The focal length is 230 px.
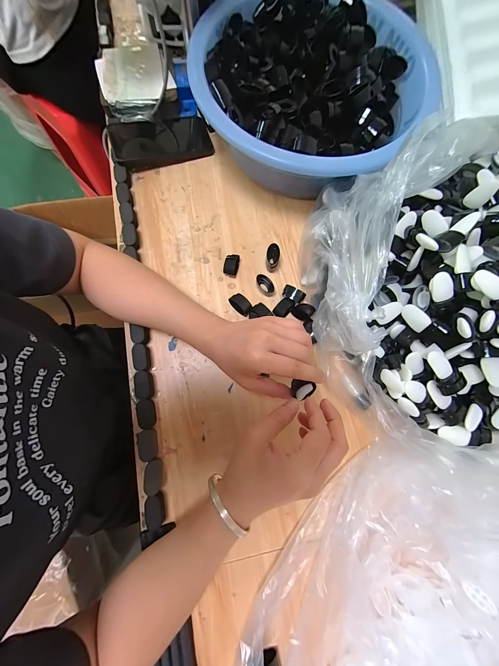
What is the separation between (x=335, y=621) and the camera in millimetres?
269

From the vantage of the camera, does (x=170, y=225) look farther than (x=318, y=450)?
Yes

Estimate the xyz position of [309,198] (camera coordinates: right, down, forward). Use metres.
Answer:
(0.103, -0.229, 0.400)

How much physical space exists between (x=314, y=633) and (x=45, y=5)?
3.822 ft

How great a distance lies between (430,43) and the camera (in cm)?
36.5

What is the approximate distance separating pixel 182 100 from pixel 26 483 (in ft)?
1.975

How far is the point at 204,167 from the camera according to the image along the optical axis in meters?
0.417

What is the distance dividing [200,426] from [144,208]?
0.358m

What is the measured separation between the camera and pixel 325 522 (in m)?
0.296

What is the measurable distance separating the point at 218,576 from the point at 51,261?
1.345 feet

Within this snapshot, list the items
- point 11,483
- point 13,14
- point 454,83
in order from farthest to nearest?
point 13,14, point 454,83, point 11,483

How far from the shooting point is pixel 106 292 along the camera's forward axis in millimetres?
282

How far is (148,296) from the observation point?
0.287 metres

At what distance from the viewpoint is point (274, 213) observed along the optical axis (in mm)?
407

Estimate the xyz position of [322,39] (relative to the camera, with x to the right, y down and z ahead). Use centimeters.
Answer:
(11.4, -45.4, 36.4)

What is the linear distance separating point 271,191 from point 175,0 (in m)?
0.392

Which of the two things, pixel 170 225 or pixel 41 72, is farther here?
pixel 41 72

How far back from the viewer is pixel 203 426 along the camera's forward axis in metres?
0.320

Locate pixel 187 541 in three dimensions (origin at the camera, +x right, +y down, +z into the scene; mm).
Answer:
(-59, 199, 224)

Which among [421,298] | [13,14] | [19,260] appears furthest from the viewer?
[13,14]

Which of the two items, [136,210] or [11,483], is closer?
[11,483]

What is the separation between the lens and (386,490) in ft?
0.939

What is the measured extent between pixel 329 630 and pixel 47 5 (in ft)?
3.840
